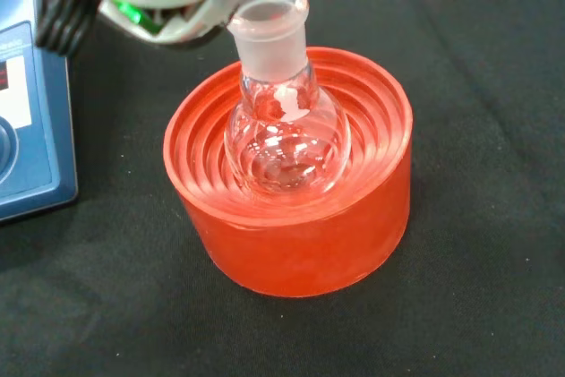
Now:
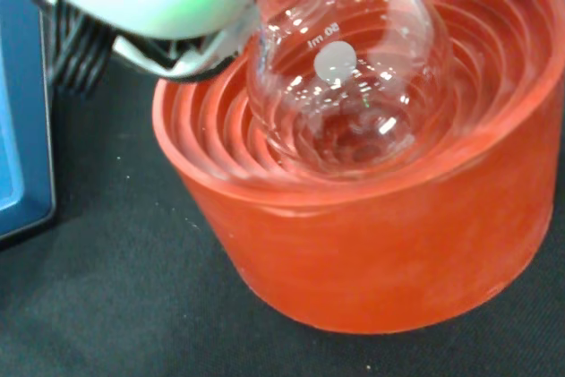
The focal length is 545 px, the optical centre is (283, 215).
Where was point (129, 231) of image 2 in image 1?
[130, 213]
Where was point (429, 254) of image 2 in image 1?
[319, 255]
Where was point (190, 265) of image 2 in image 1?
[173, 242]
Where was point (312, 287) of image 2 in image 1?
[253, 267]
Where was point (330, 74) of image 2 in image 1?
[277, 138]
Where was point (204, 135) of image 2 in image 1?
[194, 165]
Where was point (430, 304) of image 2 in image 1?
[320, 282]
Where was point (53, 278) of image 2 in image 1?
[75, 242]
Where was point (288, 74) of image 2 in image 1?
[251, 135]
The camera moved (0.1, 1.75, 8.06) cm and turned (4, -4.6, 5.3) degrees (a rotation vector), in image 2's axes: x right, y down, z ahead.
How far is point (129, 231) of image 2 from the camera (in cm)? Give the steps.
Match in image 1: (130, 213)
Lens distortion: small
Without the rotation = (130, 213) rotated by (-4, 4.6, -5.3) degrees = (178, 263)
Disparity in x = 178 - 129 = 49 px
Pixels from centre = 178 - 283 = -105 px
Depth = (focal length * move right - pixels from centre * move ahead) / disparity = (545 * 0.1 - (-105) * 8.06) / 49 = (54.5 - (-846.3)) / 49 = 900.8 / 49 = 18.4 cm
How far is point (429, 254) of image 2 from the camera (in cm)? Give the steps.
Match in image 1: (319, 255)
Lens distortion: small
Without the rotation = (319, 255) rotated by (-4, 4.6, -5.3) degrees = (369, 288)
Disparity in x = 369 - 429 = -60 px
Pixels from centre = 369 - 283 = 86 px
Depth = (focal length * move right - pixels from centre * move ahead) / disparity = (545 * 0.1 - 86 * 8.06) / (-60) = (54.5 - 693.16) / (-60) = -638.66 / (-60) = 10.6 cm
